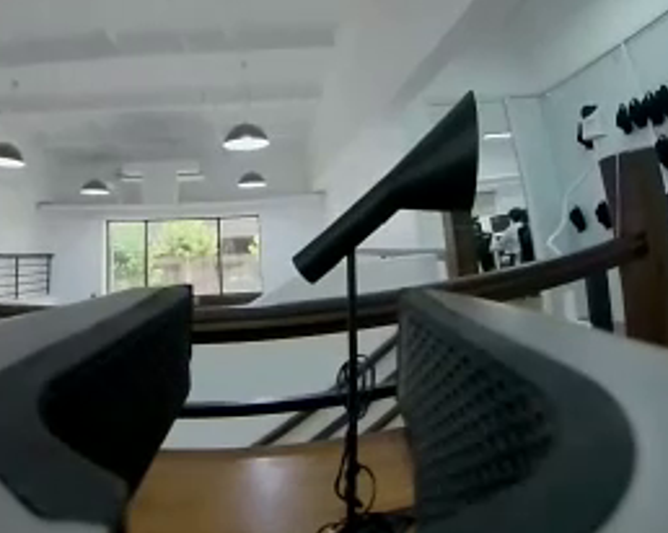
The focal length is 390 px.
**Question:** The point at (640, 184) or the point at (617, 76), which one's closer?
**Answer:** The point at (640, 184)

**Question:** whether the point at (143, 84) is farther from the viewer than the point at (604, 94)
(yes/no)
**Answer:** Yes

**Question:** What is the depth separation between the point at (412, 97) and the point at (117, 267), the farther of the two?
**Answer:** 4.09 m

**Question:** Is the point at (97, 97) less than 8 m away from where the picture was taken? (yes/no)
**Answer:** Yes

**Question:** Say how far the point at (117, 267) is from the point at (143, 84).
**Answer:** 3.79 m

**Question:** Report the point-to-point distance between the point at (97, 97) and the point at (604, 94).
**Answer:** 6.52 m

